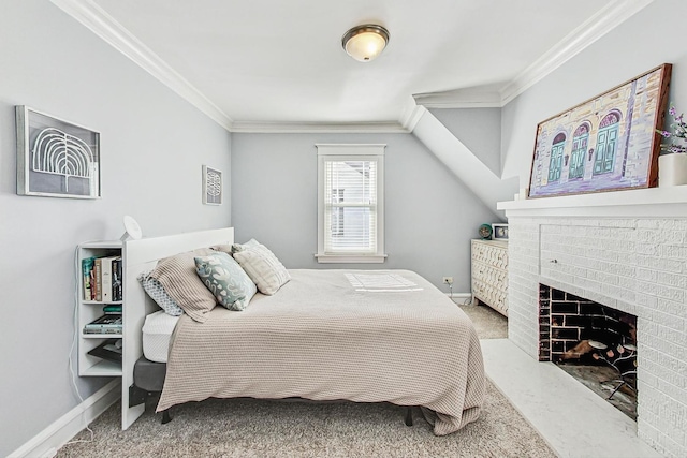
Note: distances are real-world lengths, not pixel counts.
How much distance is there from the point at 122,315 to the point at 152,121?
1.59m

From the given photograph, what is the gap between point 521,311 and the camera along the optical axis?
9.94 feet

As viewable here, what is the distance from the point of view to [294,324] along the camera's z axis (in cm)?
192

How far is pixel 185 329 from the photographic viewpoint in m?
1.90

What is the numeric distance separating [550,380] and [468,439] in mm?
1021

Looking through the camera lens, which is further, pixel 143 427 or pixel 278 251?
pixel 278 251

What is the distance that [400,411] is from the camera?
209cm

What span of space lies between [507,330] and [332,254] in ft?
7.33

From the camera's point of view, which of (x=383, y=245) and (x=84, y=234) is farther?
(x=383, y=245)

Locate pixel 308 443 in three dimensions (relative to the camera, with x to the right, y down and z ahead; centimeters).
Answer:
(-18, 113, 182)

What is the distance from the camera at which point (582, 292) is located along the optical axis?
7.56ft

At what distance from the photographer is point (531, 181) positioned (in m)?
2.95

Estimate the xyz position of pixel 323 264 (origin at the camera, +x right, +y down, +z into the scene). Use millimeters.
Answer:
(-268, 479, 4672)

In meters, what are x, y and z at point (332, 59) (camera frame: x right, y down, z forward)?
(-0.09, -1.32, 2.70)

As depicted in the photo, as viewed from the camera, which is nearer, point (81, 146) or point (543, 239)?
point (81, 146)

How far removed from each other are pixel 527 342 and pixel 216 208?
3.51 m

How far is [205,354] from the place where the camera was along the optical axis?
1871mm

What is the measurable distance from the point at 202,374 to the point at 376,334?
3.17ft

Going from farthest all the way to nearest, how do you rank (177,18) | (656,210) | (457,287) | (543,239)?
(457,287), (543,239), (177,18), (656,210)

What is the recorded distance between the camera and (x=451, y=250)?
4598 millimetres

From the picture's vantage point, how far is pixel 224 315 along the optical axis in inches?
78.1

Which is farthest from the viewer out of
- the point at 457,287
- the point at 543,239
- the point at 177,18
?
the point at 457,287

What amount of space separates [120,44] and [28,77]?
83 cm
